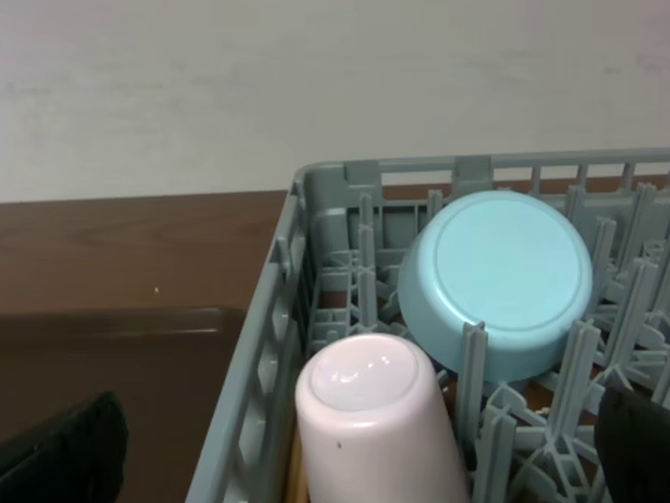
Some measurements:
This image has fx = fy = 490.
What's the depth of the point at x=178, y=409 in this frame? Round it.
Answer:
Around 32cm
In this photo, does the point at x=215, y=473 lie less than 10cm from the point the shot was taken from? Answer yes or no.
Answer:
No
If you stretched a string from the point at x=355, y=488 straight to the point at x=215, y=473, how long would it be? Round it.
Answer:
Around 5cm
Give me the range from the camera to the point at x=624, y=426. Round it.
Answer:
Around 8cm
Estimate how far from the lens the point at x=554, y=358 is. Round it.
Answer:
Around 26cm
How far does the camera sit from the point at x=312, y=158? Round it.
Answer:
Around 60cm
